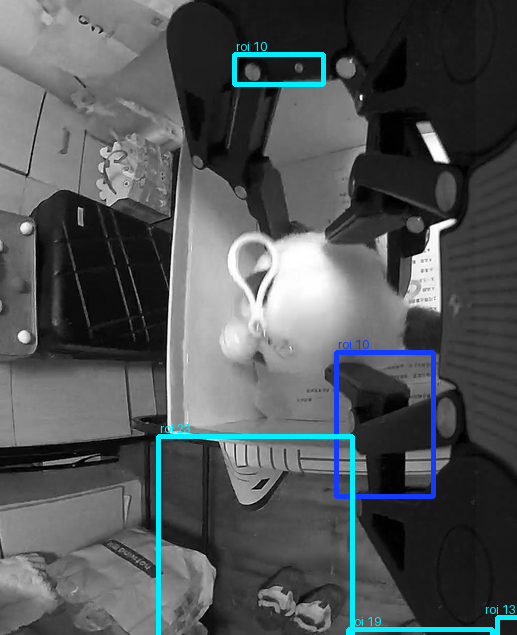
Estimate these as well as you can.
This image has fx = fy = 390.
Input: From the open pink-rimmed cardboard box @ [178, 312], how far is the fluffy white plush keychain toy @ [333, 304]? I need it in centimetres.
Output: 8.3 centimeters
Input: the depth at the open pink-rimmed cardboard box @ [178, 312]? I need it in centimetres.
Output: 20.0 centimeters
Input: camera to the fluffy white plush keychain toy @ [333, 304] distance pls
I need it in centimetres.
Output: 15.9 centimeters
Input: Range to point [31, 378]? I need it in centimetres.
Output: 80.9 centimeters
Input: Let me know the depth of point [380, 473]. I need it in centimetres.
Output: 9.3 centimeters
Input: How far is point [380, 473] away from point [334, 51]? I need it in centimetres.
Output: 13.3 centimeters
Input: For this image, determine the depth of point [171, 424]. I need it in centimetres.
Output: 18.6 centimeters
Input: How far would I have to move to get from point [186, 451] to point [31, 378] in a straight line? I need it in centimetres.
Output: 53.0 centimeters
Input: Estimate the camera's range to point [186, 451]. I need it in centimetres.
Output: 113.2 centimeters
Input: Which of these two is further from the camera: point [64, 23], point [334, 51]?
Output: point [64, 23]
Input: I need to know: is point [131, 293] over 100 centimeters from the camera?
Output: no
